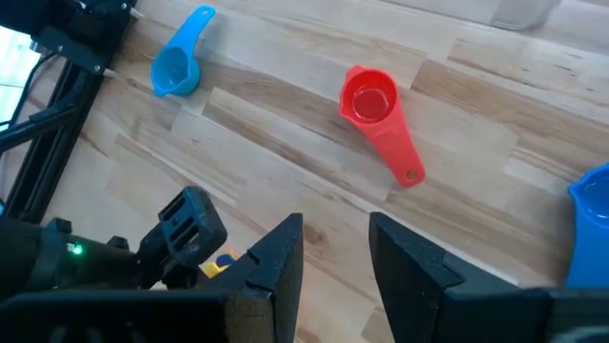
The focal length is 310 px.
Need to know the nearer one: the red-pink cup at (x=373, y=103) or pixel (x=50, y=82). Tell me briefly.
I'd say the red-pink cup at (x=373, y=103).
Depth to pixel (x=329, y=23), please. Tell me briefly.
Its depth is about 15.1 inches.
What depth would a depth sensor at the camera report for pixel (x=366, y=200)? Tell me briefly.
It's about 13.6 inches away.
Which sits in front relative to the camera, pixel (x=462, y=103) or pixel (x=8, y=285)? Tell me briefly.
Looks like pixel (x=8, y=285).
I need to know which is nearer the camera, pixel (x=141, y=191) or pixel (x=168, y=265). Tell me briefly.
Pixel (x=168, y=265) is closest.
